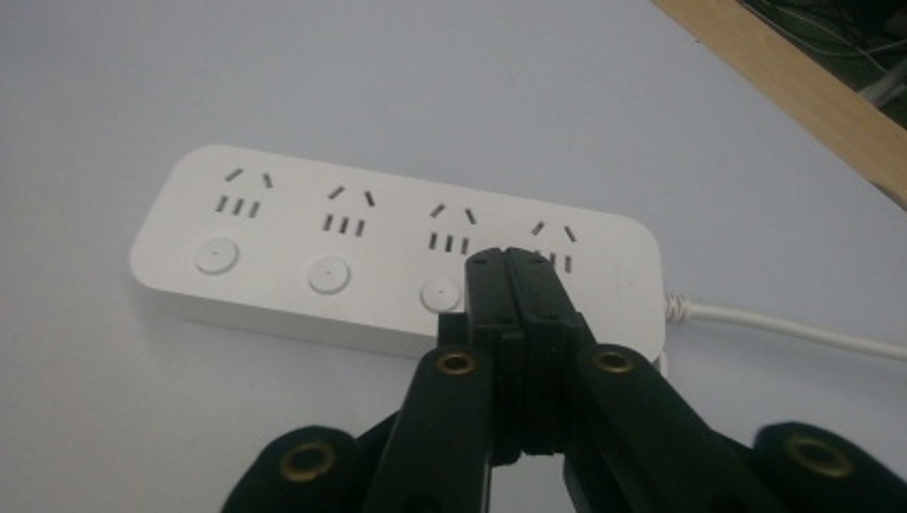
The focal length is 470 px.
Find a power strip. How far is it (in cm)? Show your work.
Position in the image: (306, 251)
Edge pixels: (387, 352), (417, 181)
Span in pixels = sqrt((417 - 387)^2 + (352 - 181)^2) = 174 px
Real span ≈ 7.1 cm
Distance = focal length * real span / span in pixels = 470 * 7.1 / 174 = 19.2 cm
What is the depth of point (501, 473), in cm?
17.9
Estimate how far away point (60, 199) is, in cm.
20.9
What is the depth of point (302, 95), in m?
0.25
